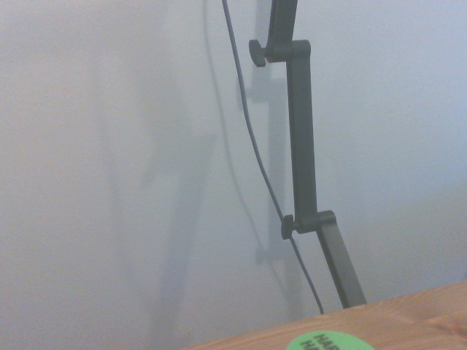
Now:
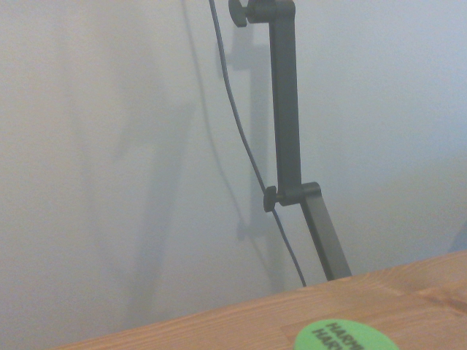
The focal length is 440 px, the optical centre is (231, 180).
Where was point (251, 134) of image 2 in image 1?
[269, 163]
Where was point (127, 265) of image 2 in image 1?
[150, 287]
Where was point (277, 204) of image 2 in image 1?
[294, 232]
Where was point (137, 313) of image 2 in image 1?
[159, 334]
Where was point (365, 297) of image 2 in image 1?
[378, 325]
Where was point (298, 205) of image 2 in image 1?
[314, 232]
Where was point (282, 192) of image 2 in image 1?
[298, 220]
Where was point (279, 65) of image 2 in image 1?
[295, 102]
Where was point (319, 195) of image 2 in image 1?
[334, 223]
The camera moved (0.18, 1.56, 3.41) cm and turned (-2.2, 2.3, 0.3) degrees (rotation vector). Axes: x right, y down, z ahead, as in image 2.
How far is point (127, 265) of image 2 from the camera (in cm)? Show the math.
Same point in image 1: (150, 287)
Lens distortion: small
Corrected for the turn = (150, 287) rotated by (2.2, -2.3, -0.3) degrees = (133, 271)
Disparity in x = 133 - 127 = 6 px, too small to triangulate
Depth ≈ 71.6 cm
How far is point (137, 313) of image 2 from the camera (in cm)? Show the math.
Same point in image 1: (159, 334)
Lens distortion: small
Corrected for the turn = (159, 334) rotated by (2.2, -2.3, -0.3) degrees = (143, 317)
Disparity in x = 143 - 137 = 6 px, too small to triangulate
Depth ≈ 76.2 cm
